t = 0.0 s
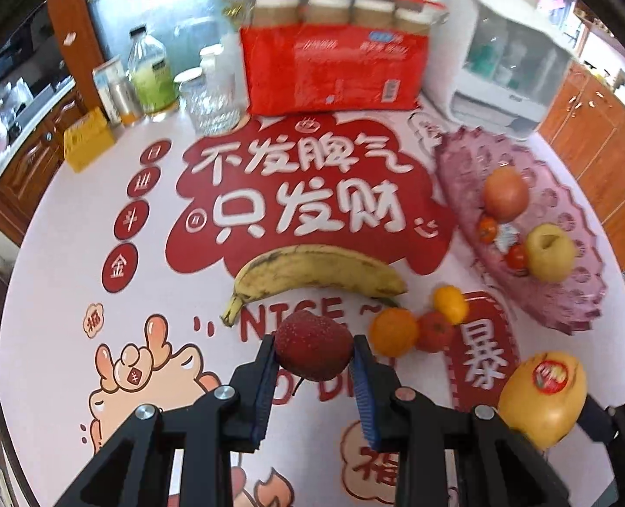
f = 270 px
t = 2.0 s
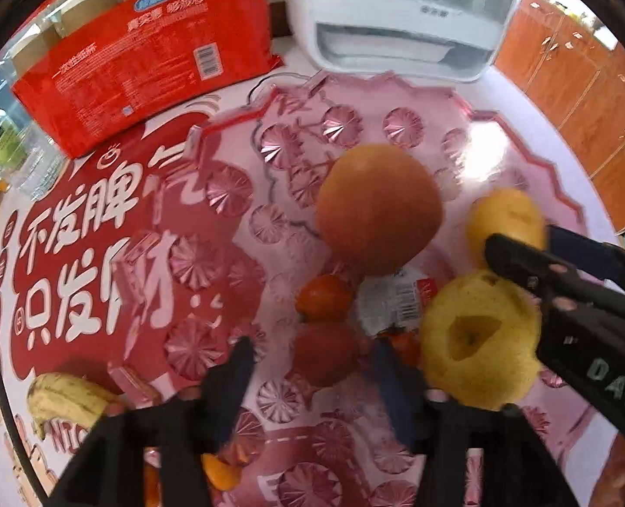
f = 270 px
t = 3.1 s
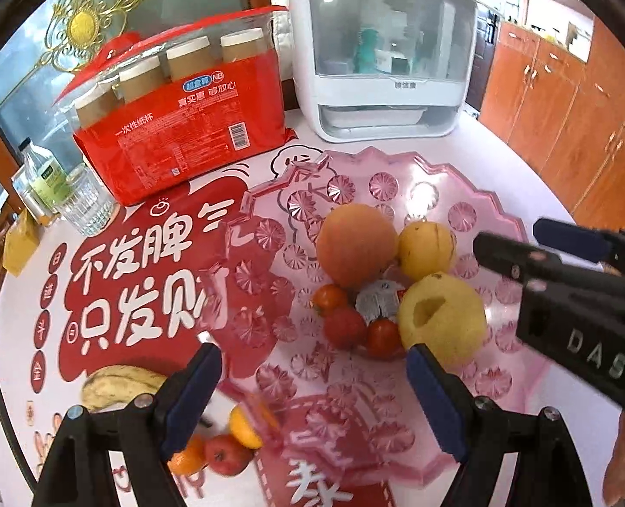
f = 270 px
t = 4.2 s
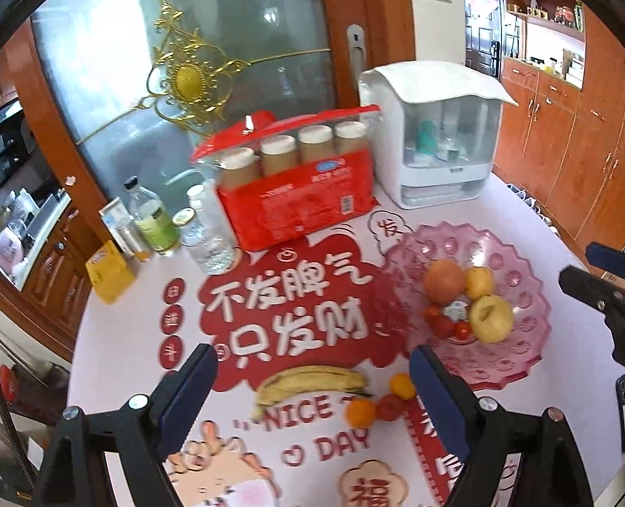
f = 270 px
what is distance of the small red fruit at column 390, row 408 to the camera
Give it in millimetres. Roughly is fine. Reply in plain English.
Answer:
The depth is 271 mm.
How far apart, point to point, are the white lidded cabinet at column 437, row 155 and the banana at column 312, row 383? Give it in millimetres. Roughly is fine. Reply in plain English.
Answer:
About 464 mm apart.
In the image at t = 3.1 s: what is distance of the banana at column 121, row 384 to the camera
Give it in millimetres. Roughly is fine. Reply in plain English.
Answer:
Around 166 mm.
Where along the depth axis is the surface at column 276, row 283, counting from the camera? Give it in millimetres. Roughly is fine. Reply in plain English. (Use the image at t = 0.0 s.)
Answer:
212 mm or so.
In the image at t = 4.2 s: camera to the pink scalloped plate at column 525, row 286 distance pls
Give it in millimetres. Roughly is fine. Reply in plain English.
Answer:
That's 322 mm.
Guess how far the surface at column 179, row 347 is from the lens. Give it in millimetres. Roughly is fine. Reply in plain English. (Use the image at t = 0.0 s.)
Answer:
Somewhere near 208 mm.
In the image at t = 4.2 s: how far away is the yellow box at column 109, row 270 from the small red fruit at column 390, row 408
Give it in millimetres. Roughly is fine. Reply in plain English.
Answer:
About 625 mm, straight-line.
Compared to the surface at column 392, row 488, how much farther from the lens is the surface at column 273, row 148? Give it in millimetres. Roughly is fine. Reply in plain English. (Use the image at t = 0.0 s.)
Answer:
189 mm, approximately.
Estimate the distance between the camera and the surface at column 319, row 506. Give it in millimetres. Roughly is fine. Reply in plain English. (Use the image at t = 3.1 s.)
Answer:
I'd estimate 136 mm.
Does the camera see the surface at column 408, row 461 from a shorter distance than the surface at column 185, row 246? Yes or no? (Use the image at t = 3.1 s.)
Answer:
yes
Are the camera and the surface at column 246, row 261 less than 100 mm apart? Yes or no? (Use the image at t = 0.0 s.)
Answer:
no
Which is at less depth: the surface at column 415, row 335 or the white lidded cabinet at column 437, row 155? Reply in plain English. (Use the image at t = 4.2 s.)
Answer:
That's the surface at column 415, row 335.
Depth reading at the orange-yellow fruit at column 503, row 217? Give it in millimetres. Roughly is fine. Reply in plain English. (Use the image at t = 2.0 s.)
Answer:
I'd say 111 mm.
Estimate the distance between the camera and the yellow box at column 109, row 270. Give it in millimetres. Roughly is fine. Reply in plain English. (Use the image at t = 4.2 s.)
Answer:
I'd say 489 mm.
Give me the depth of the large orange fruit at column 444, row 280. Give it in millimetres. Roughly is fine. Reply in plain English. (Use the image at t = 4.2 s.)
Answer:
349 mm or so.
